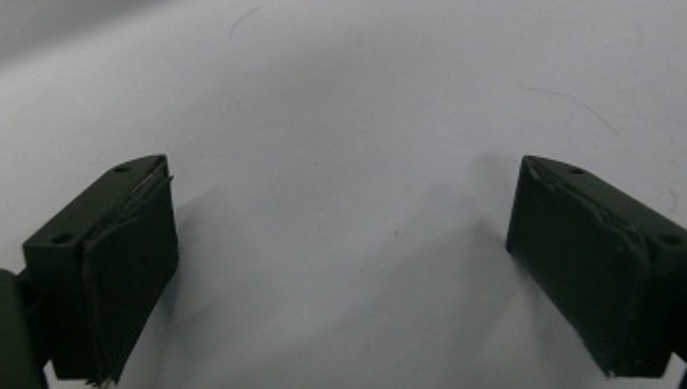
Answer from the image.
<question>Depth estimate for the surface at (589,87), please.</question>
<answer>Roughly 0.126 m from the viewpoint.</answer>
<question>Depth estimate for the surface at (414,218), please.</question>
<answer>Roughly 0.105 m from the viewpoint.</answer>
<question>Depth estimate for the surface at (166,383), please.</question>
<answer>Roughly 0.085 m from the viewpoint.</answer>
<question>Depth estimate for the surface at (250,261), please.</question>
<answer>Roughly 0.097 m from the viewpoint.</answer>
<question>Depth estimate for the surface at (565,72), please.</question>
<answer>Roughly 0.128 m from the viewpoint.</answer>
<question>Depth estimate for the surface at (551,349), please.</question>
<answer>Roughly 0.094 m from the viewpoint.</answer>
